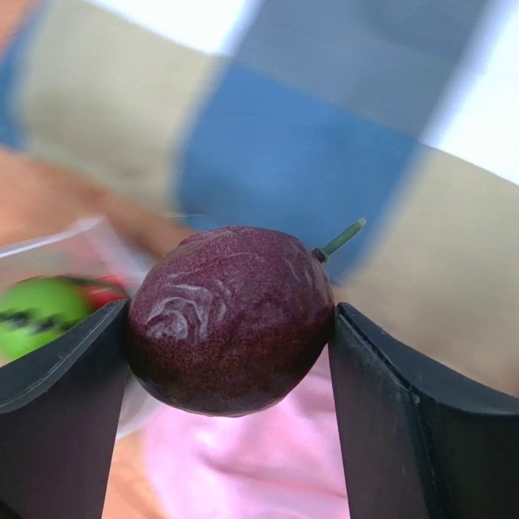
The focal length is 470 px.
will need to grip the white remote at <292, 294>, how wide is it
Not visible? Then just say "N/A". N/A
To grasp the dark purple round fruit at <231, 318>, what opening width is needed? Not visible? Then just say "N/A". roughly 5.8 cm
